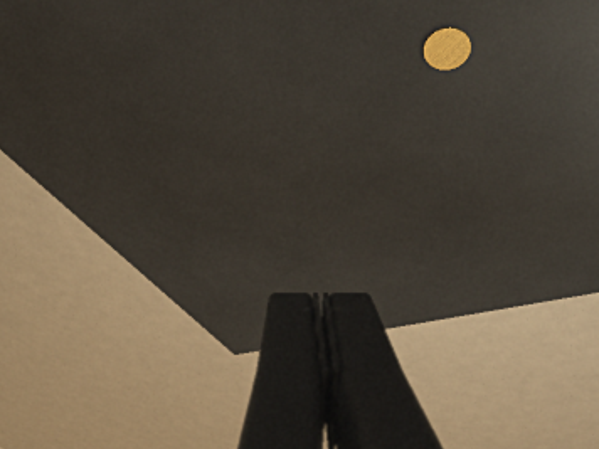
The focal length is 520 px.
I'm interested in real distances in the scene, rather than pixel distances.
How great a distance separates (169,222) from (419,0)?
10.78 inches

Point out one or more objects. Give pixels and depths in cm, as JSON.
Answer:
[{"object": "coin", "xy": [446, 47], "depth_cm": 28.8}]

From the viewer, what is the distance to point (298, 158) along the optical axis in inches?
14.50

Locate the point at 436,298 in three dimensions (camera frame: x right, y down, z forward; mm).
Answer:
(117, 63, 454)

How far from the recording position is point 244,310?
1.720ft

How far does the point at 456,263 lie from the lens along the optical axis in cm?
41.7

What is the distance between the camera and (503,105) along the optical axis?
310 mm

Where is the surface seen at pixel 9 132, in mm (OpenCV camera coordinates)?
(-230, -73, 402)

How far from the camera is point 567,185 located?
1.129 feet

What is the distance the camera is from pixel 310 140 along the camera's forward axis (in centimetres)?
35.5

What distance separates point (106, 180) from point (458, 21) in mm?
293

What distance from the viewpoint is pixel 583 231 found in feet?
1.214

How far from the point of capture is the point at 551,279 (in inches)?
16.20

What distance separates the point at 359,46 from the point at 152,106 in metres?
0.151

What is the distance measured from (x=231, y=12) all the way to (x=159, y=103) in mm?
91
